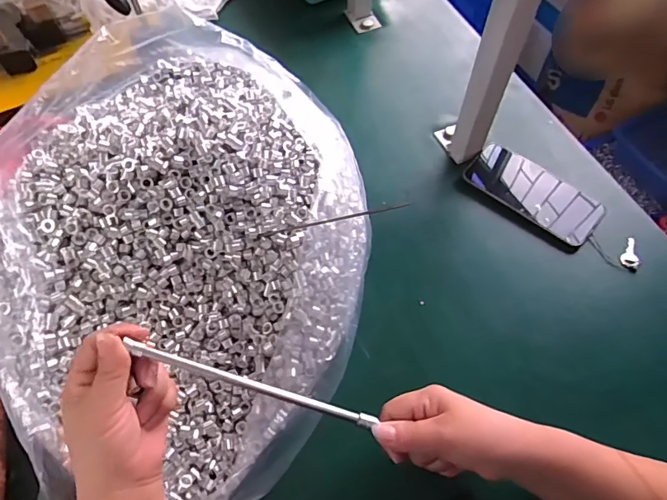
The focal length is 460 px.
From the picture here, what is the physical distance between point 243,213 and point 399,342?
211 millimetres

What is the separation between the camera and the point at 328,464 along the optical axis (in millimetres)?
429

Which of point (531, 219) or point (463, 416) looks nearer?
point (463, 416)

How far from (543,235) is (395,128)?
23.7 centimetres

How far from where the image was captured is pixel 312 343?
17.18 inches

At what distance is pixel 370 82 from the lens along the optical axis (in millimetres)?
677

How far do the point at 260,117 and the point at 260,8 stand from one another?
36.7 cm

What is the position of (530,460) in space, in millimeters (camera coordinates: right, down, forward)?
(151, 162, 353)

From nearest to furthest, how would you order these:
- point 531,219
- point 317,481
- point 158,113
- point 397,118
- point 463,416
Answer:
point 463,416 < point 317,481 < point 158,113 < point 531,219 < point 397,118

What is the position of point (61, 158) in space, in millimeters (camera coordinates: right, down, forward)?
(-278, -94, 464)

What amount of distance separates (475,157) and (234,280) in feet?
1.084

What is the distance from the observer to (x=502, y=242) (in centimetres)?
53.1

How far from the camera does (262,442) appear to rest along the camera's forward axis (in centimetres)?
41.5

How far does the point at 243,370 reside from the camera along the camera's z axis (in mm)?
454

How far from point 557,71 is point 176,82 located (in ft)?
3.973

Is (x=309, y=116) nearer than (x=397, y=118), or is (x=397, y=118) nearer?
(x=309, y=116)

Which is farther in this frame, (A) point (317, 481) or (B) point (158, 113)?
(B) point (158, 113)

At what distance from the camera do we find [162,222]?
1.497ft

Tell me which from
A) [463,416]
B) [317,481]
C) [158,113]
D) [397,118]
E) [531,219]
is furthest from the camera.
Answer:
[397,118]

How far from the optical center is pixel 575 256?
1.708 ft

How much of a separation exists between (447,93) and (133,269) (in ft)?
1.483

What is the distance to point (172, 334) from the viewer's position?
457mm

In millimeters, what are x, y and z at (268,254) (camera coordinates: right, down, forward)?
(-65, 5, 458)
